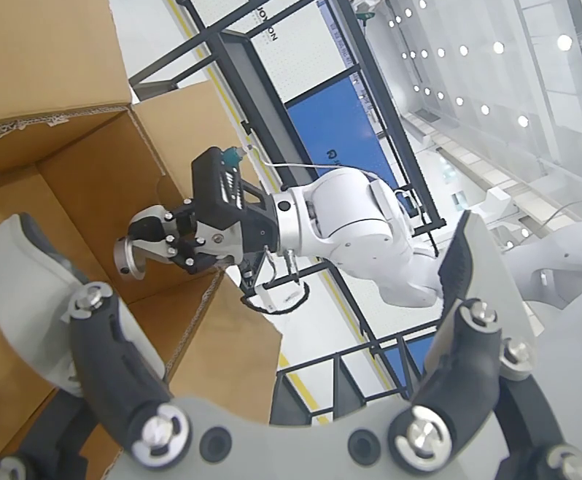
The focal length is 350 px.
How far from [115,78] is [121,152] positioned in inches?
3.42

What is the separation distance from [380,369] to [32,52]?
155.96 inches

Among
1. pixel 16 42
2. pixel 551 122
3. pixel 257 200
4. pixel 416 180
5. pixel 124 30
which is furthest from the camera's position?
pixel 551 122

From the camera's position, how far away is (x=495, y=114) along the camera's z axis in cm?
588.8

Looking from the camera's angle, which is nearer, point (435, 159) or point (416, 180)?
point (416, 180)

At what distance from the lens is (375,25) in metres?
5.978

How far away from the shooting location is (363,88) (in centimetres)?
281.8

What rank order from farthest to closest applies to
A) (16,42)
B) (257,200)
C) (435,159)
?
(435,159) > (257,200) > (16,42)

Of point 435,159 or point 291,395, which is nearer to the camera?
point 291,395

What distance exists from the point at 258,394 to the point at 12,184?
35.7cm

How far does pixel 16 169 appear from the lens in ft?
1.262

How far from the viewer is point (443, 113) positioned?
21.465ft

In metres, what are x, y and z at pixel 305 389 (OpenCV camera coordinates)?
(0.091, 0.904, 2.226)

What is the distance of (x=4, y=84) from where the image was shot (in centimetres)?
21.7

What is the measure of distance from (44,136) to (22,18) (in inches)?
4.25

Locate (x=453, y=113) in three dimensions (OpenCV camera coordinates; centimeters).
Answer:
(314.6, -243.0, 646.2)

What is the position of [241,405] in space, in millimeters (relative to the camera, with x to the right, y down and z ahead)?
(-48, 160, 355)

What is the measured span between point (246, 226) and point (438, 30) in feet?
23.329

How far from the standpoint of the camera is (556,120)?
4.861 meters

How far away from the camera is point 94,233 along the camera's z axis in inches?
17.56

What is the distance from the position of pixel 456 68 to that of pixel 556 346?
23.091 feet

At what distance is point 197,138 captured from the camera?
0.441 meters
